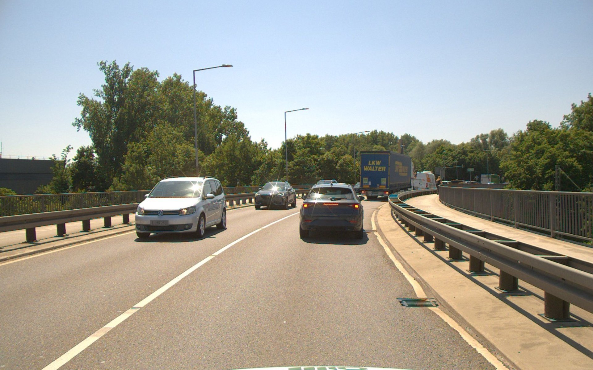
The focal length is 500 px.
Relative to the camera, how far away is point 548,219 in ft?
37.9

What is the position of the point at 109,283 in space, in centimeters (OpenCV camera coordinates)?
(-290, 147, 756)

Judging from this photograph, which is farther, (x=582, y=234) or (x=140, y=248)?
(x=140, y=248)

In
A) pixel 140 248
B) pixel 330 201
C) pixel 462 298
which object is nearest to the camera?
pixel 462 298

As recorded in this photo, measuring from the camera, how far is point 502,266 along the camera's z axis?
5911 millimetres

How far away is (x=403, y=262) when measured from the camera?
9258 mm

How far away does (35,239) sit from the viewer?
12.6 meters

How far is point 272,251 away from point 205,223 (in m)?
3.55

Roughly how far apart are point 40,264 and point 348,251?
20.2ft

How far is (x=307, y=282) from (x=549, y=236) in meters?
6.75

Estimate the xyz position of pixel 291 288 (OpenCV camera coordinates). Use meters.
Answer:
(-0.14, 1.45, 7.12)

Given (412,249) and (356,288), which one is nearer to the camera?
(356,288)

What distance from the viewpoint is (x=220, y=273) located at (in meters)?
8.26

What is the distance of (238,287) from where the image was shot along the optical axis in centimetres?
725

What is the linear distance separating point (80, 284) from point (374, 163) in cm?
3629

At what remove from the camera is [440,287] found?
22.8ft

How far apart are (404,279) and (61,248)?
26.1 ft

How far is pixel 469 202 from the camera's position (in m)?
19.6

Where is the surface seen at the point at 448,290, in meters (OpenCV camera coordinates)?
(1.98, 1.40, 6.70)

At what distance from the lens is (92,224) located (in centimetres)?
1698

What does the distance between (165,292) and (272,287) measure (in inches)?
58.9

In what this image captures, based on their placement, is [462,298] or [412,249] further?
[412,249]

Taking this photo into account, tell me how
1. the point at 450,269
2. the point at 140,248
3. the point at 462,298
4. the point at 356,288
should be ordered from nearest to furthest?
1. the point at 462,298
2. the point at 356,288
3. the point at 450,269
4. the point at 140,248
